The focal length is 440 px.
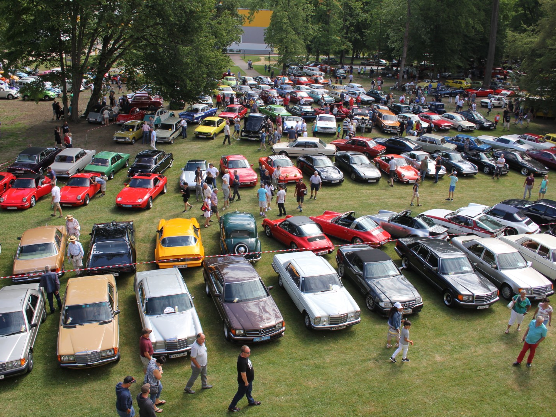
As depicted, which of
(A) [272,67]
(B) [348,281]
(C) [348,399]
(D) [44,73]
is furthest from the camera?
(A) [272,67]

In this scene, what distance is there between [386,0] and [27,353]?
210 ft

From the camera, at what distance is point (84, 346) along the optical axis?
10300 millimetres

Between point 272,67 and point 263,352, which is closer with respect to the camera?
point 263,352

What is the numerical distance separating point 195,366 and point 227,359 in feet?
5.56

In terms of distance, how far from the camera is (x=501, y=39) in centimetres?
6224

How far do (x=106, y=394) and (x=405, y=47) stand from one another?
171 feet

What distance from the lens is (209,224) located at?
19139 millimetres

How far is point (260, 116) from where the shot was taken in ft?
106

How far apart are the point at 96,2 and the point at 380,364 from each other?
92.4 feet

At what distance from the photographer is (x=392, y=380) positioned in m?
10.5

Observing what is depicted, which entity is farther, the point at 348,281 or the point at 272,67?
the point at 272,67

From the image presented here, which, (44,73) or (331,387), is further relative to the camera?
(44,73)

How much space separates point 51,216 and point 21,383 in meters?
10.4

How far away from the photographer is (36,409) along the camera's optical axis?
9223mm

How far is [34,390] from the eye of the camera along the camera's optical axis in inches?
383

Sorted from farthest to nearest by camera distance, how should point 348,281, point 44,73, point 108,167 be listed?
point 44,73, point 108,167, point 348,281

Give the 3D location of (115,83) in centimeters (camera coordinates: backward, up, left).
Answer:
(-5156, 1465, 1915)

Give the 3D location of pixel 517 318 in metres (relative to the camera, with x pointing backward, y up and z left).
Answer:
(-12.56, -3.12, -6.78)

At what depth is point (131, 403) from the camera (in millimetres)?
8110

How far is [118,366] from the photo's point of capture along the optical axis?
10.6 meters

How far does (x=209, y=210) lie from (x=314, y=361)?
9297 millimetres

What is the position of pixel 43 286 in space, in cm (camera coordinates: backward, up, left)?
(-1243, -221, 666)
